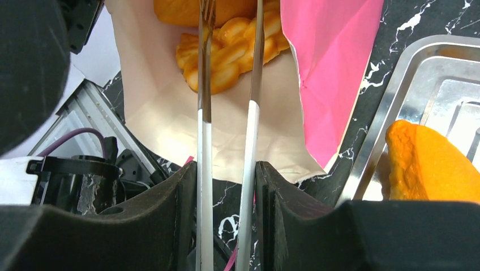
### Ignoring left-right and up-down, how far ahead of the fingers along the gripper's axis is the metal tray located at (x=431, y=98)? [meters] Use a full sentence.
Only counting the approach direction, the metal tray located at (x=431, y=98) is forward of the fingertip plane by 0.11 m.

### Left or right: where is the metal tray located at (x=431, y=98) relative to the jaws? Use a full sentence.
In this image, the metal tray located at (x=431, y=98) sits on the gripper's right.

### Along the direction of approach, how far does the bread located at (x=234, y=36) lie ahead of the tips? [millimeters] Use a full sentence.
Depth-wise, along the approach, the bread located at (x=234, y=36) lies in front of the fingers by 193 mm.

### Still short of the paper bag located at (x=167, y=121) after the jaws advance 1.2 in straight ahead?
Yep

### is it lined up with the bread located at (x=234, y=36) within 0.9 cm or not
Nope

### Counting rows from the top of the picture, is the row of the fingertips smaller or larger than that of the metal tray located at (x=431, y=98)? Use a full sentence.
The row number is larger for the fingertips.

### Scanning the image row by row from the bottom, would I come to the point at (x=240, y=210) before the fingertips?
Yep.

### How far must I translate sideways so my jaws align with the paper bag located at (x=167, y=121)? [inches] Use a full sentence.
The TCP must translate sideways to align with the paper bag located at (x=167, y=121), by 2 in left.

